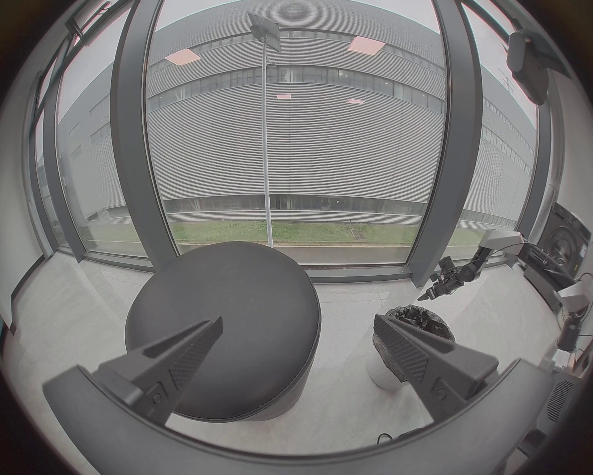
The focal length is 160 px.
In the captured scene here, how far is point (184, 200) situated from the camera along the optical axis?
2.170 feet

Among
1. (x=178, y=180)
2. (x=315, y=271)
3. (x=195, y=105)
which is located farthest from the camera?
(x=315, y=271)

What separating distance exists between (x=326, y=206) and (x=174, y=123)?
766 millimetres

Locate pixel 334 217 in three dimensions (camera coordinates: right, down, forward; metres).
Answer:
(0.172, -0.094, 0.738)

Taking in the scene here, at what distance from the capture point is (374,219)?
0.741 m

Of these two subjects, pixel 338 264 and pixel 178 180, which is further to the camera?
pixel 338 264

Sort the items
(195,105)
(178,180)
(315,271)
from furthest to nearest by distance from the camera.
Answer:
(315,271) > (178,180) > (195,105)

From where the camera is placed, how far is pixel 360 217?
73.5 cm

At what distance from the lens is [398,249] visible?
0.829 m

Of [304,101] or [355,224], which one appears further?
[355,224]

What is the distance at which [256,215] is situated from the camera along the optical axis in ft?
2.360

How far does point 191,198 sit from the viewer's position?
65.8 cm

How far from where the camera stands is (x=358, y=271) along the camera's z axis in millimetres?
842

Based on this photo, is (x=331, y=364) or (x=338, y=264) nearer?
(x=331, y=364)

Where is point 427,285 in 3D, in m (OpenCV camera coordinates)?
(0.789, 0.290, 0.796)

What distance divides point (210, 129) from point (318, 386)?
1016 mm

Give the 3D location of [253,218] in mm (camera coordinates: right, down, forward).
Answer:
(-205, -90, 726)

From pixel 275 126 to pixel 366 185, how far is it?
444mm

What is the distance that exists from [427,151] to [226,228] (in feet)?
3.341

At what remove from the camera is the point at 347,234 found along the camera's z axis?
0.784 meters

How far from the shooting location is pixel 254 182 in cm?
63.9

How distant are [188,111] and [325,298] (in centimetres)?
102.4

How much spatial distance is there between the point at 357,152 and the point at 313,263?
1.934 ft
